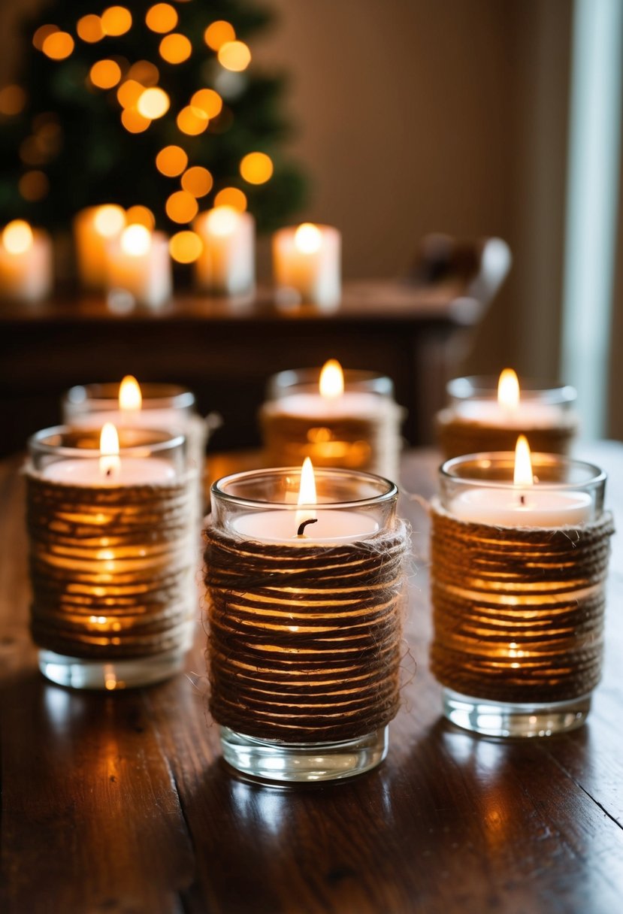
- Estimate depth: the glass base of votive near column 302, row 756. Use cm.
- 56.9 centimeters
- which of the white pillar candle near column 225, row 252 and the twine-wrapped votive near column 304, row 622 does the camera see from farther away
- the white pillar candle
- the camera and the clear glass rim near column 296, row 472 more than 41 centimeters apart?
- yes
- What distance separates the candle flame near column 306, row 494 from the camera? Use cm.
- 59.5 centimeters
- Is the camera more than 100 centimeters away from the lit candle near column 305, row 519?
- no
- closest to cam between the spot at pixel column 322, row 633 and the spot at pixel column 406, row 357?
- the spot at pixel column 322, row 633
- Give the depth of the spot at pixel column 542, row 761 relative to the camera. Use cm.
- 58.6 centimeters
